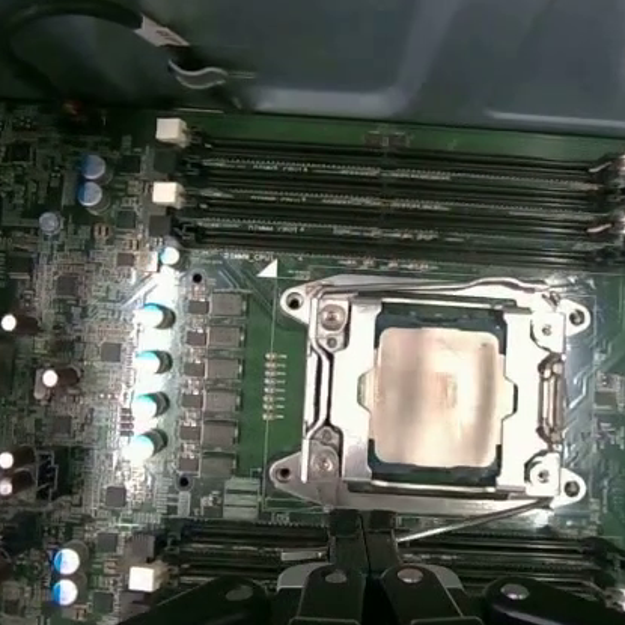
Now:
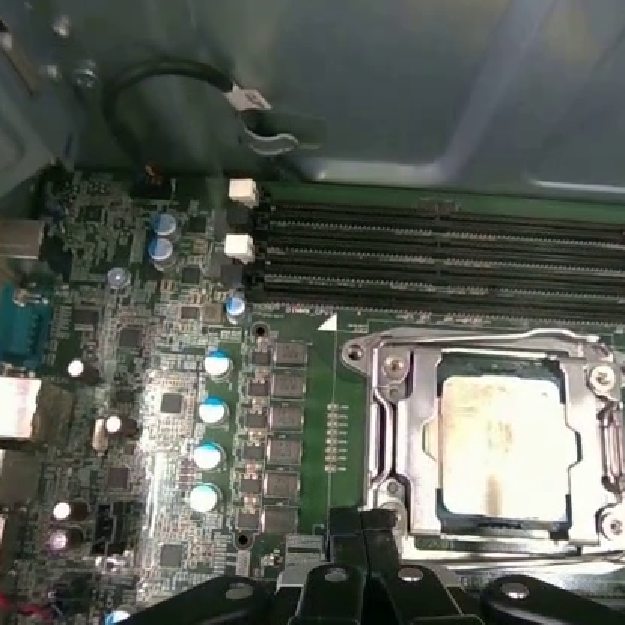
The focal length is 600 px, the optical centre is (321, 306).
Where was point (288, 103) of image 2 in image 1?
[212, 32]
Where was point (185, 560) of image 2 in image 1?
[129, 501]
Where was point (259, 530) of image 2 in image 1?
[199, 474]
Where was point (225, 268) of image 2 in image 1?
[153, 219]
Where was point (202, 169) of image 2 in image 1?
[132, 101]
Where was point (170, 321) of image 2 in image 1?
[107, 268]
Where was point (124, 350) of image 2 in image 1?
[61, 298]
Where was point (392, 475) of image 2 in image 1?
[327, 424]
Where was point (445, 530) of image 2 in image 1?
[375, 477]
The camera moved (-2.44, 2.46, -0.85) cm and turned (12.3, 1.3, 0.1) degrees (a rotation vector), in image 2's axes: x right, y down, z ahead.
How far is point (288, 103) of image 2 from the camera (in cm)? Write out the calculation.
Match in image 1: (212, 32)
Lens distortion: small
Without the rotation = (212, 32) rotated by (-12.3, -1.3, -0.1) degrees = (206, 175)
Shift in x = 206 - 288 = -82 px
Pixels from centre = 206 - 321 = -115 px
Depth = (focal length * move right - pixels from centre * move ahead) / shift = (600 * (-2.44) - (-115) * (-0.85)) / (-82) = (-1464 - 97.75) / (-82) = -1561.75 / (-82) = 19.0 cm
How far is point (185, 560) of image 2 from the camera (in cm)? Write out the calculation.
Match in image 1: (129, 501)
Lens distortion: small
Without the rotation = (129, 501) rotated by (-12.3, -1.3, -0.1) degrees = (94, 659)
Shift in y = 659 - 560 = 99 px
Pixels from centre = 659 - 306 = 353 px
Depth = (focal length * move down - pixels from centre * move ahead) / shift = (600 * 2.46 - 353 * (-0.85)) / 99 = (1476 - (-300.05)) / 99 = 1776.05 / 99 = 17.9 cm
